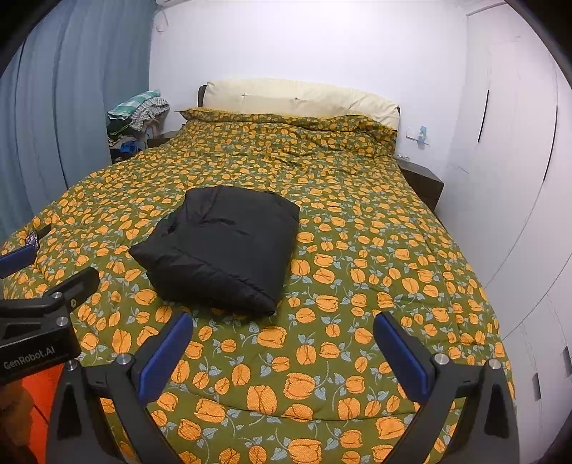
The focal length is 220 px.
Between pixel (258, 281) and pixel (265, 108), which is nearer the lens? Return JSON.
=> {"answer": "pixel (258, 281)"}
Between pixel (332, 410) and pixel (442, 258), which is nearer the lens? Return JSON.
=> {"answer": "pixel (332, 410)"}
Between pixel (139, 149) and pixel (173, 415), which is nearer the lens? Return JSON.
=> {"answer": "pixel (173, 415)"}
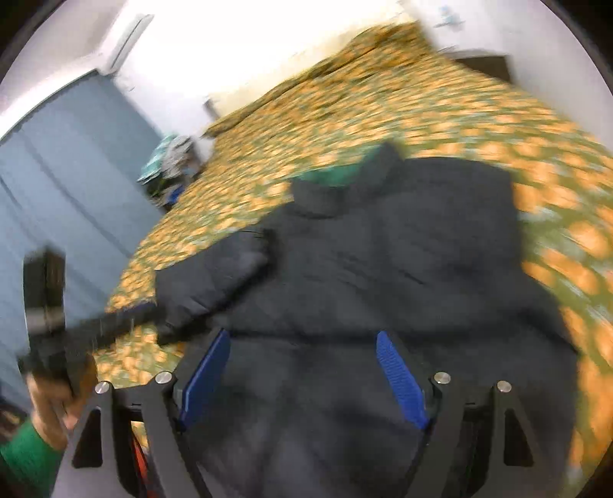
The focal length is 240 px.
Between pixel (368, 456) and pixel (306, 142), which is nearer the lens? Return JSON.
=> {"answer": "pixel (368, 456)"}
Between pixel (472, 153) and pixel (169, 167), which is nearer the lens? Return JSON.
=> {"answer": "pixel (472, 153)"}
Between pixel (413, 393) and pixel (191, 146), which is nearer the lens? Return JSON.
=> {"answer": "pixel (413, 393)"}
